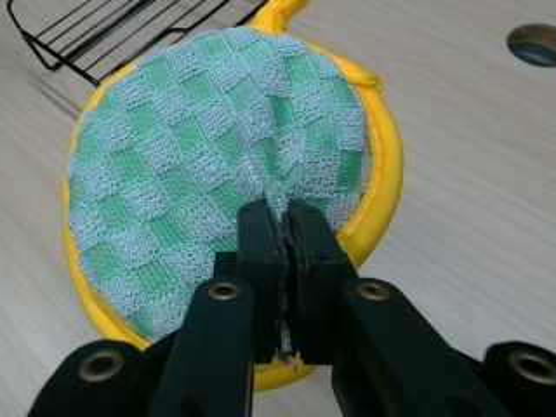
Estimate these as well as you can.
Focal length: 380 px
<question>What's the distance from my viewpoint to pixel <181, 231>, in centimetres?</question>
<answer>10.8 centimetres</answer>
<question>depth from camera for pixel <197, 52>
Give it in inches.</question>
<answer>5.0 inches</answer>
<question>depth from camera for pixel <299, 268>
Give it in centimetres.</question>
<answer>8.1 centimetres</answer>
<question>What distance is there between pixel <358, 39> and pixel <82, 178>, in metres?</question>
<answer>0.275 metres</answer>
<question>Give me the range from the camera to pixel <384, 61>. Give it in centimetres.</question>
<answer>31.0 centimetres</answer>
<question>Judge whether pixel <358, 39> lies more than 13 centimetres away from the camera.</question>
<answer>yes</answer>
